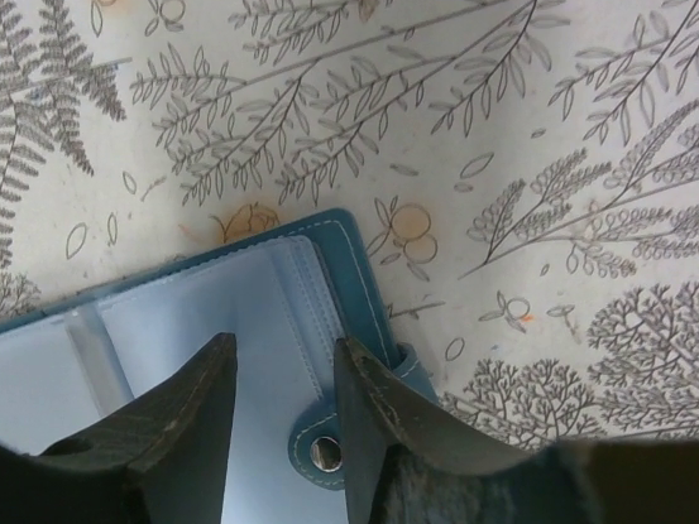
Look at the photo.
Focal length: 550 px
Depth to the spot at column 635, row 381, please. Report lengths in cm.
15.3 cm

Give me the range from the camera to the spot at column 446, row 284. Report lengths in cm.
15.2 cm

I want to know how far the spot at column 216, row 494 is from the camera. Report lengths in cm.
10.3 cm

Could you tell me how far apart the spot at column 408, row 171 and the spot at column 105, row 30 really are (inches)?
3.6 in

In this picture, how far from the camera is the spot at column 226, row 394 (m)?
0.122 m

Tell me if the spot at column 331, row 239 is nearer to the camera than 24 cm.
yes

